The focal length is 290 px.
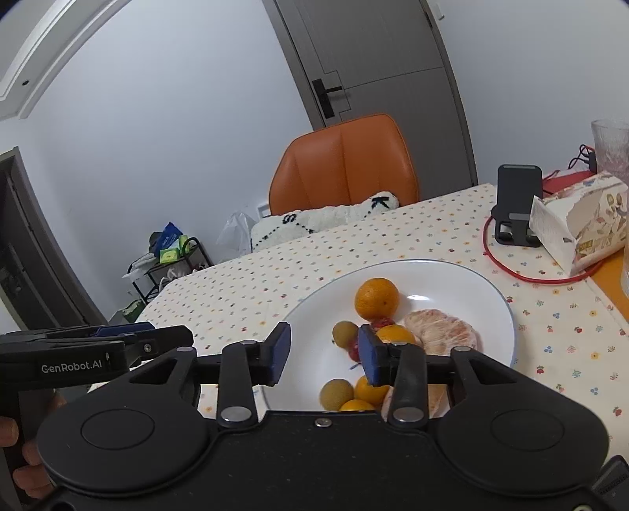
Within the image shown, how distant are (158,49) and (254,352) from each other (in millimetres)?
2093

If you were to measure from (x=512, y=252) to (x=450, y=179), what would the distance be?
154.9 cm

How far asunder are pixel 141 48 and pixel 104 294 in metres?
2.201

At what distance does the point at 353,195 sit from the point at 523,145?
0.815m

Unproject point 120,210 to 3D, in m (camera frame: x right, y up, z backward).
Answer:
(-1.556, 0.381, -1.847)

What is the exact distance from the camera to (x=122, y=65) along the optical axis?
130.8cm

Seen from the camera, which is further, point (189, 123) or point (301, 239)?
point (189, 123)

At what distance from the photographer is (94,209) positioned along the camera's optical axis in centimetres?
184.1

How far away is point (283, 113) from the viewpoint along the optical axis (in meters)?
1.535

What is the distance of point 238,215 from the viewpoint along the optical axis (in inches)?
64.75

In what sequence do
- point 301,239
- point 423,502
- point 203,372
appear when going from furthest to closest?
point 301,239
point 203,372
point 423,502

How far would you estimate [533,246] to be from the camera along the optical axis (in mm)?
286

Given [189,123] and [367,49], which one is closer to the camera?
[367,49]

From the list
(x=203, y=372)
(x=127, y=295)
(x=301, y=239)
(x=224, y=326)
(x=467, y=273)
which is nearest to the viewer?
(x=203, y=372)

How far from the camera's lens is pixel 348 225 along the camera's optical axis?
529mm

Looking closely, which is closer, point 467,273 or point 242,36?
point 467,273

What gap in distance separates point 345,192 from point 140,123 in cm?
162.8

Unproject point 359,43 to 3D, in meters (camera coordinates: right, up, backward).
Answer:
(0.204, 1.201, -1.295)

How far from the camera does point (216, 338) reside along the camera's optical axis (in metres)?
0.362

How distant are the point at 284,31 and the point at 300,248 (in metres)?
1.480

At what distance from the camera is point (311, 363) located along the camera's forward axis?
0.258 metres

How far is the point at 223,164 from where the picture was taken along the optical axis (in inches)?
66.54

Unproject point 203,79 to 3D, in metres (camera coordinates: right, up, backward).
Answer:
(-0.725, 1.086, -1.421)
